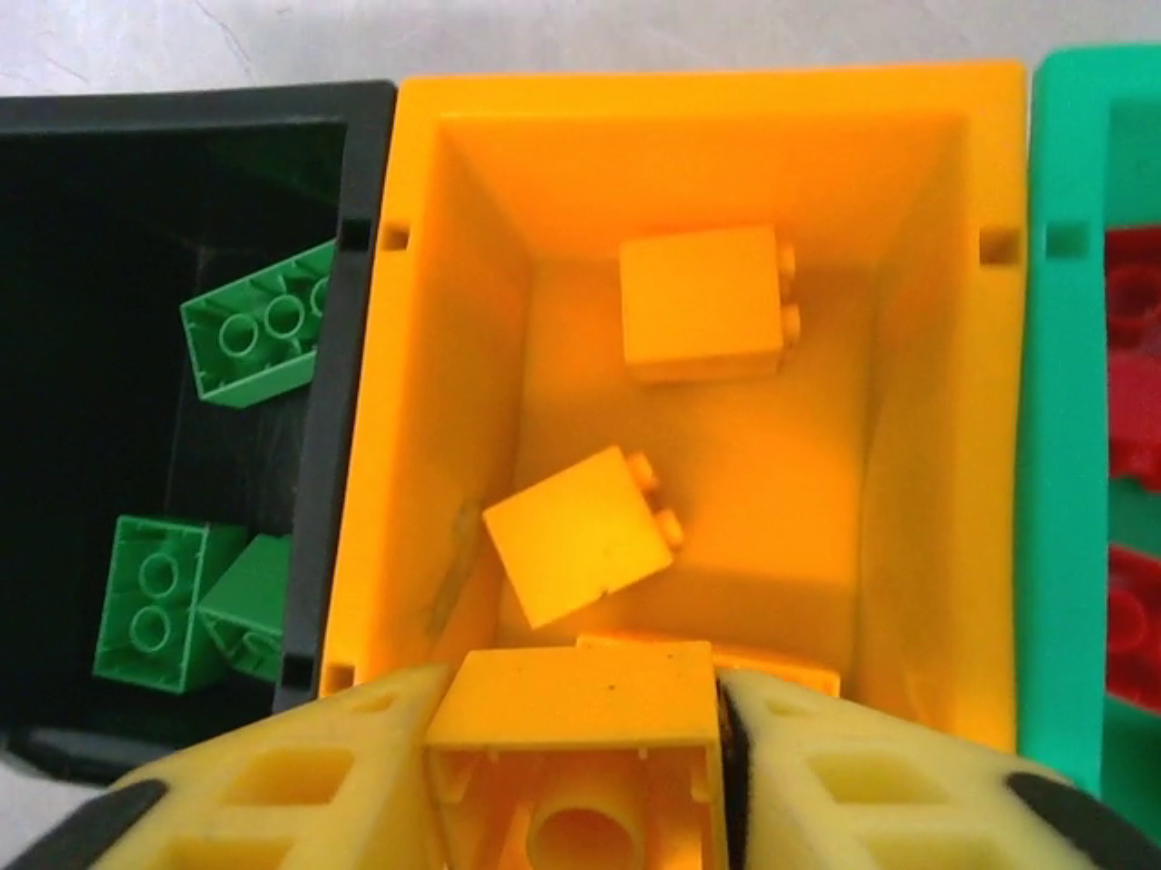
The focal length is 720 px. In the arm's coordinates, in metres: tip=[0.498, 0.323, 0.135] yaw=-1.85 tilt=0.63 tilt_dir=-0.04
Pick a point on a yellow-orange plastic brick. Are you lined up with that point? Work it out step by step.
Yellow-orange plastic brick: at (574, 756)
Going straight down, the gripper lands at: (583, 705)
Gap right in the image ≈ 0.002 m
Gap up in the image ≈ -0.003 m
Image right, in the arm's axes = (cos(yaw), sin(yaw)) = (cos(-1.85), sin(-1.85)) = (-0.276, -0.961)
Image up, in the arm's axes = (-sin(yaw), cos(yaw)) = (0.961, -0.276)
Move = gap right × image right + gap up × image up = 0.002 × (-0.276, -0.961) + (-0.003) × (0.961, -0.276) = (-0.003, -0.001) m
Target = tip + move = (0.498, 0.323) + (-0.003, -0.001) = (0.495, 0.322) m
Length of the move = √((-0.003)² + (-0.001)²) = 0.003 m
Lined up (within 0.02 m)? 0.003 < 0.02, so yes
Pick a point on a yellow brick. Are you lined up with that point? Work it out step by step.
Yellow brick: at (577, 535)
Going straight down, the gripper lands at: (583, 705)
Gap right in the image ≈ -0.014 m
Gap up in the image ≈ 0.024 m
Image right, in the arm's axes = (cos(yaw), sin(yaw)) = (cos(-1.85), sin(-1.85)) = (-0.276, -0.961)
Image up, in the arm's axes = (-sin(yaw), cos(yaw)) = (0.961, -0.276)
Move = gap right × image right + gap up × image up = -0.014 × (-0.276, -0.961) + 0.024 × (0.961, -0.276) = (0.027, 0.007) m
Target = tip + move = (0.498, 0.323) + (0.027, 0.007) = (0.525, 0.330) m
Length of the move = √(0.027² + 0.007²) = 0.028 m
Lined up (within 0.02 m)? 0.028 ≥ 0.02, so no
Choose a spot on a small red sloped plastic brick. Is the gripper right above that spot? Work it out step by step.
Small red sloped plastic brick: at (1134, 575)
Going straight down, the gripper lands at: (583, 705)
Gap right in the image ≈ 0.111 m
Gap up in the image ≈ 0.012 m
Image right, in the arm's axes = (cos(yaw), sin(yaw)) = (cos(-1.85), sin(-1.85)) = (-0.276, -0.961)
Image up, in the arm's axes = (-sin(yaw), cos(yaw)) = (0.961, -0.276)
Move = gap right × image right + gap up × image up = 0.111 × (-0.276, -0.961) + 0.012 × (0.961, -0.276) = (-0.019, -0.110) m
Target = tip + move = (0.498, 0.323) + (-0.019, -0.110) = (0.479, 0.213) m
Length of the move = √((-0.019)² + (-0.110)²) = 0.112 m
Lined up (within 0.02 m)? 0.112 ≥ 0.02, so no
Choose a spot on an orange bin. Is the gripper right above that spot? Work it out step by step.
Orange bin: at (837, 484)
Going straight down, the gripper lands at: (583, 705)
Gap right in the image ≈ 0.052 m
Gap up in the image ≈ 0.037 m
Image right, in the arm's axes = (cos(yaw), sin(yaw)) = (cos(-1.85), sin(-1.85)) = (-0.276, -0.961)
Image up, in the arm's axes = (-sin(yaw), cos(yaw)) = (0.961, -0.276)
Move = gap right × image right + gap up × image up = 0.052 × (-0.276, -0.961) + 0.037 × (0.961, -0.276) = (0.021, -0.060) m
Target = tip + move = (0.498, 0.323) + (0.021, -0.060) = (0.519, 0.263) m
Length of the move = √(0.021² + (-0.060)²) = 0.064 m
Lined up (within 0.02 m)? 0.064 ≥ 0.02, so no
